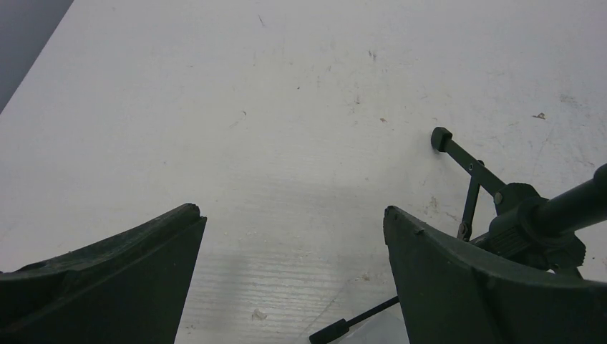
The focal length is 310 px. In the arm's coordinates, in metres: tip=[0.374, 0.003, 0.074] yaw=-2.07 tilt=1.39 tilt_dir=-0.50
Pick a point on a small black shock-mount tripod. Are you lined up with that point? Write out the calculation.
Small black shock-mount tripod: at (530, 236)
Where the gripper would land if lowered straight down: (289, 249)
Offset right in the picture ~ 0.101 m
Offset up in the picture ~ -0.016 m (measured parallel to the ground, though from here the point appears above the landing spot)
Picture right, in the arm's axes = (cos(yaw), sin(yaw)) = (cos(-2.07), sin(-2.07)) = (-0.479, -0.878)
Picture up, in the arm's axes = (-sin(yaw), cos(yaw)) = (0.878, -0.479)
Move = offset right * picture right + offset up * picture up = 0.101 * (-0.479, -0.878) + (-0.016) * (0.878, -0.479) = (-0.062, -0.081) m
Target = tip + move = (0.374, 0.003) + (-0.062, -0.081) = (0.312, -0.078) m
Length of the move = sqrt((-0.062)**2 + (-0.081)**2) = 0.102 m
Lined up (within 0.02 m)? 0.102 >= 0.02, so no
